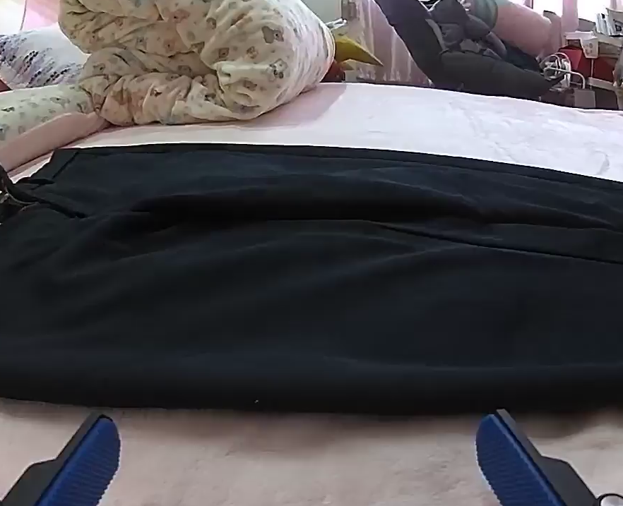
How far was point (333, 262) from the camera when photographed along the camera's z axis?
0.245 metres

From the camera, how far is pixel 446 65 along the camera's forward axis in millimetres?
1507

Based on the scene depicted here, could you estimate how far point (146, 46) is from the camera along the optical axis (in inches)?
27.95

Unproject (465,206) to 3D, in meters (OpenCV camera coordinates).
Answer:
(0.114, -0.036, 0.309)

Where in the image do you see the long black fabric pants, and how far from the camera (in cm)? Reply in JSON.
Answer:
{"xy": [301, 302], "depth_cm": 20.8}

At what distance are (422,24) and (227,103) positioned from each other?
1195mm

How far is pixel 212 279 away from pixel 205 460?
119mm

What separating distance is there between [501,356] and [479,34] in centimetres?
169.9

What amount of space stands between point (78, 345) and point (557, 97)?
6.730 feet

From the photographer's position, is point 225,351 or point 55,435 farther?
point 225,351

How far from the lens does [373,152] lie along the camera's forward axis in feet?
1.532

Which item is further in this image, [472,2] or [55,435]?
[472,2]

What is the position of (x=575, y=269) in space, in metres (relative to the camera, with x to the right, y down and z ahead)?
(0.167, 0.006, 0.239)

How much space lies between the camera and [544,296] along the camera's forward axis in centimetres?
21.0

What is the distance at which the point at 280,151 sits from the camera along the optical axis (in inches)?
18.73

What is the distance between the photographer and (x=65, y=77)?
0.881 metres

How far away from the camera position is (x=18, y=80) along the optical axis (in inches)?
32.96

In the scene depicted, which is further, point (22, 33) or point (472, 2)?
point (472, 2)
